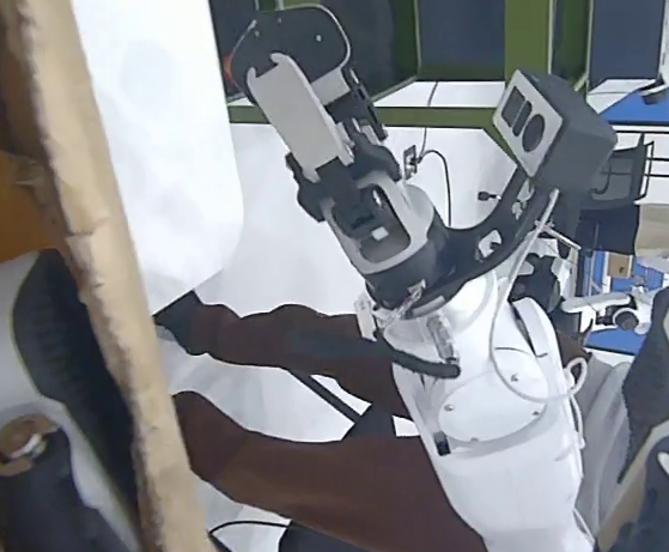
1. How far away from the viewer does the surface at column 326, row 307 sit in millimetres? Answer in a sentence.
The estimated depth of the surface at column 326, row 307 from the camera is 1852 millimetres.
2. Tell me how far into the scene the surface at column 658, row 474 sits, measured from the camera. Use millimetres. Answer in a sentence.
The scene depth at the surface at column 658, row 474 is 79 millimetres.
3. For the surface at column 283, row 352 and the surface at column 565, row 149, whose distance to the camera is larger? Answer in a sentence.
Between the surface at column 565, row 149 and the surface at column 283, row 352, the one that lies farther from the camera is the surface at column 283, row 352.
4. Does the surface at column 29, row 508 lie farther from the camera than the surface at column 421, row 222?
No
